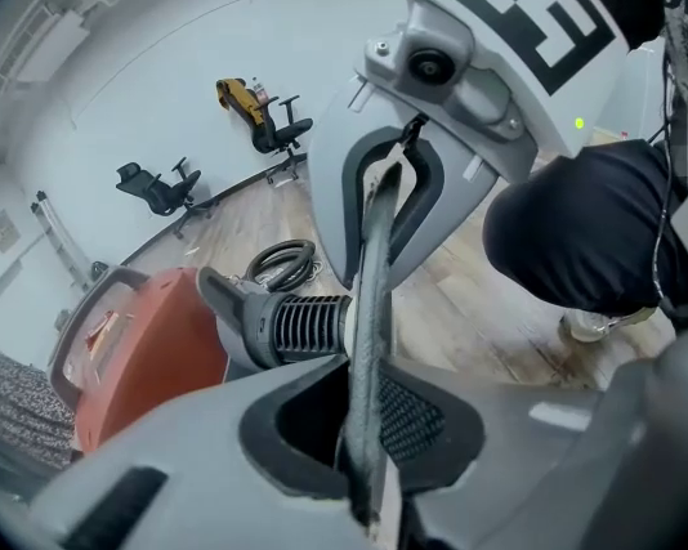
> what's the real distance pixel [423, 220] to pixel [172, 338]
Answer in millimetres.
199 mm
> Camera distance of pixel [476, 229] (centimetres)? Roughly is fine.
66 cm
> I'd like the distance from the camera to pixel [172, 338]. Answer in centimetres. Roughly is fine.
12 cm
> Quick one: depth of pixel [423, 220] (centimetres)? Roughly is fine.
12 cm
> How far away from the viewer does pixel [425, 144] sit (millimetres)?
99 mm
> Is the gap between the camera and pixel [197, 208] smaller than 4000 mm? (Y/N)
Y
